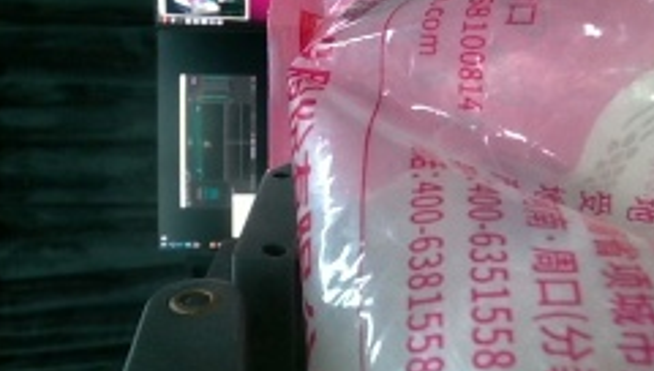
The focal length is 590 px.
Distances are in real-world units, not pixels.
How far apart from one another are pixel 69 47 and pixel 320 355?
2.25 m

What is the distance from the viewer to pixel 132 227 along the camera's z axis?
84.52 inches

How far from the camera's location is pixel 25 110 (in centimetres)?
210.4

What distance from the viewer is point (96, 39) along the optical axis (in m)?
2.09

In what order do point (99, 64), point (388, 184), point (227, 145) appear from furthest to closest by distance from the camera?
point (99, 64) > point (227, 145) > point (388, 184)

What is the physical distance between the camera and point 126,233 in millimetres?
2148

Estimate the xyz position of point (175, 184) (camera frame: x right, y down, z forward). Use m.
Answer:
(-0.447, -0.002, 1.790)

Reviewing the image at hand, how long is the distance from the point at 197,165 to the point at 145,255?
552mm

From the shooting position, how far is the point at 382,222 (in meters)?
0.08

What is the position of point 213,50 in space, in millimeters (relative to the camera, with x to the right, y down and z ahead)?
(-325, -390, 1754)

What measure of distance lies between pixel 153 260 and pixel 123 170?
1.102 ft

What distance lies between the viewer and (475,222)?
76 millimetres

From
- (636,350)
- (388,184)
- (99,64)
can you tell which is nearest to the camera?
(636,350)

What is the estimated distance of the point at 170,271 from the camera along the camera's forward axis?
215.3cm

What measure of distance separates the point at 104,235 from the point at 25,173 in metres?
0.34

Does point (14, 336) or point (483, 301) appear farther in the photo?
point (14, 336)

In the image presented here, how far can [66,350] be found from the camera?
218.3 cm

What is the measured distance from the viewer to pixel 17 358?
2187 mm

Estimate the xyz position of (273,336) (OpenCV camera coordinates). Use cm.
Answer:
(-0.7, 2.1, 8.2)

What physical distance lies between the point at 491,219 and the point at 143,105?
2.15 meters

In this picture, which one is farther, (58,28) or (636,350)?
(58,28)
